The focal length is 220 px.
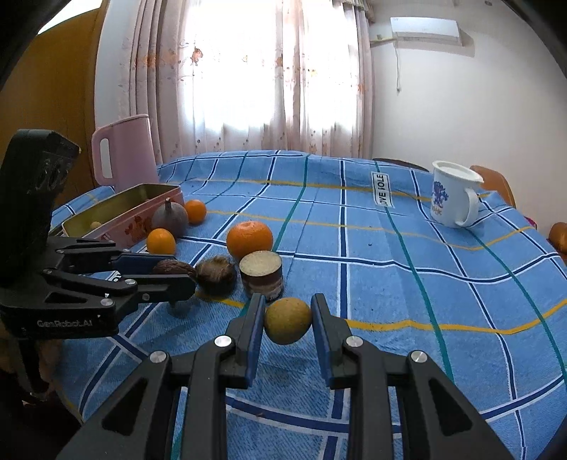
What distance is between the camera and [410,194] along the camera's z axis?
372 mm

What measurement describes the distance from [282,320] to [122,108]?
3.957ft

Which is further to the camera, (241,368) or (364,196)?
(364,196)

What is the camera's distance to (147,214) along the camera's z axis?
0.262 metres

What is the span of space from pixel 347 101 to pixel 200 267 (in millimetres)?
2262

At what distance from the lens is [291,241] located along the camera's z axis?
0.822 feet

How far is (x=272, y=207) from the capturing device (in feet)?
1.117

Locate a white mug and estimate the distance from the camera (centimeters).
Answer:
[452,195], 26.7 centimeters

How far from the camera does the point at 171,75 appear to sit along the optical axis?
0.781 m

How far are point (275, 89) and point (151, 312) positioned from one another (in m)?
1.553

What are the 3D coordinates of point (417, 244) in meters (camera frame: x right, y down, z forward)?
(0.167, 0.001, 0.241)

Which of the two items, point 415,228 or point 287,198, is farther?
point 287,198

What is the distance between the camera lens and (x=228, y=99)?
1092mm

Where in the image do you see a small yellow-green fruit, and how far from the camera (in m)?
(287, 320), 0.104 m

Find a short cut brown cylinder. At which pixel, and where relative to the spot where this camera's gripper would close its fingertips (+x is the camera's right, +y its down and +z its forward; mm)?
(262, 274), offset (-18, -13, 31)

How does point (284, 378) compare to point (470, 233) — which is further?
point (470, 233)

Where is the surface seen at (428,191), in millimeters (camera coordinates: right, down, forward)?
(290, -105, 363)

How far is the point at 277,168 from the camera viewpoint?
0.457 m

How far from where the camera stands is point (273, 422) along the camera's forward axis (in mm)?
89

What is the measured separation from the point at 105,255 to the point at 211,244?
0.130 metres

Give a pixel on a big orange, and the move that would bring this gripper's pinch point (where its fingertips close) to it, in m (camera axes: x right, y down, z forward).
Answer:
[250, 239], offset (-0.035, -0.041, 0.076)
